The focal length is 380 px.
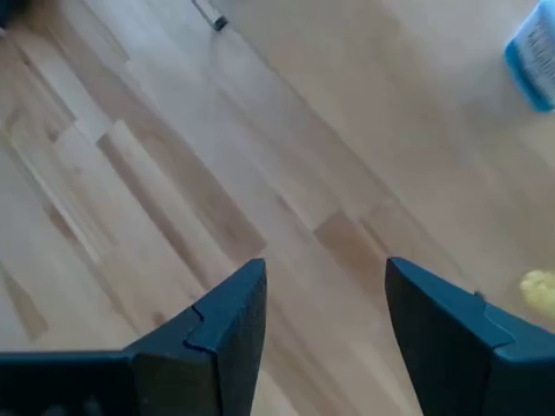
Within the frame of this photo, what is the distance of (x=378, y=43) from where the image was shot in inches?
9.25

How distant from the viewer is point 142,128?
0.435m

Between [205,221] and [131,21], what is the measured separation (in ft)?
0.830

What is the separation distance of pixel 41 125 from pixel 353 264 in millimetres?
407

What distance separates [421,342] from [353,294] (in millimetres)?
302

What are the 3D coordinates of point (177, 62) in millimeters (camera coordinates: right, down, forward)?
(-112, -164, 429)

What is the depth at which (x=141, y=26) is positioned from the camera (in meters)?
0.441

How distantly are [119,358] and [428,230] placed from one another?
21.7cm

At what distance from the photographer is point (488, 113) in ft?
0.722

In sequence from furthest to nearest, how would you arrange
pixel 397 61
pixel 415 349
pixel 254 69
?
pixel 254 69, pixel 397 61, pixel 415 349

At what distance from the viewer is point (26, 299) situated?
0.460 meters

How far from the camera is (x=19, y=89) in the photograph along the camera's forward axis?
0.475m

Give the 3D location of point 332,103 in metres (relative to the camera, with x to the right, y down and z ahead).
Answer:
(0.036, -0.068, 0.242)

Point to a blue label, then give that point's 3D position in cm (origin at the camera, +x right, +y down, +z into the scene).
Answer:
(548,65), at (13.4, -7.1, 17.7)

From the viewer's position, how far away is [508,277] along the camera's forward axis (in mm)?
213

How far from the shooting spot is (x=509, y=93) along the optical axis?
0.217 m

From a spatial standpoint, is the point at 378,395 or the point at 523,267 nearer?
the point at 523,267

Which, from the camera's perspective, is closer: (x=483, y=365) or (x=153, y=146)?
(x=483, y=365)
